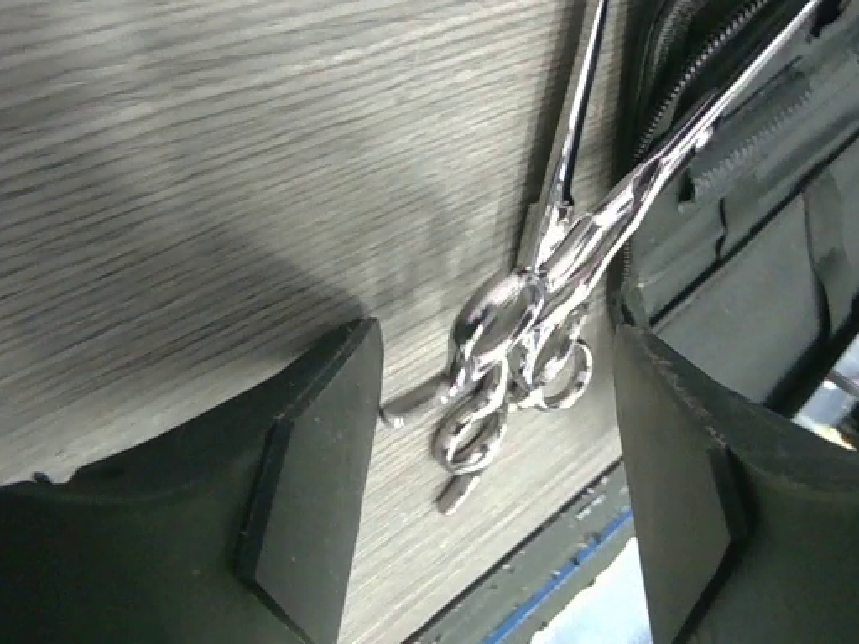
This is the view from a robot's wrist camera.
Prompt: Determine the left-right offset of the scissors from the fingertips. Give it in cm. Positive means right.
Response: 0.7

Prompt: Robot, how far forward along the gripper's pointing direction is the scissors from your fingertips, in cm?
Response: 1.7

Prompt: Give the horizontal offset in the image from the fingertips to the black zippered case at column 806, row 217. Give it in cm. Use signs: + is right.
Response: 13.3

Prompt: how far forward must the claw go to be level with the black zippered case
Give it in cm.
Response: 12.8

